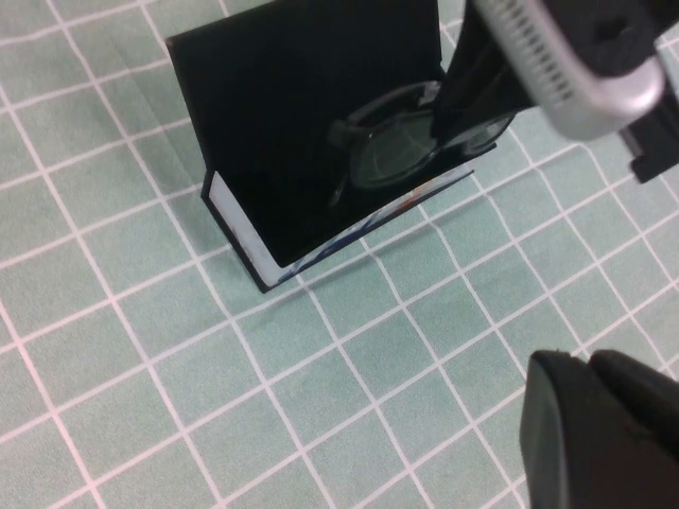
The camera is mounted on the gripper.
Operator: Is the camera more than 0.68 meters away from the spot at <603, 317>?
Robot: no
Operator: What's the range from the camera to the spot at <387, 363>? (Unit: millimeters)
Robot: 354
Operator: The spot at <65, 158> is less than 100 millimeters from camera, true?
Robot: no
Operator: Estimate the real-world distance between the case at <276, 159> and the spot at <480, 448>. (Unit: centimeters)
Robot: 19.1
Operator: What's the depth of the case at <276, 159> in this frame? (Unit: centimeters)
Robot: 32.3
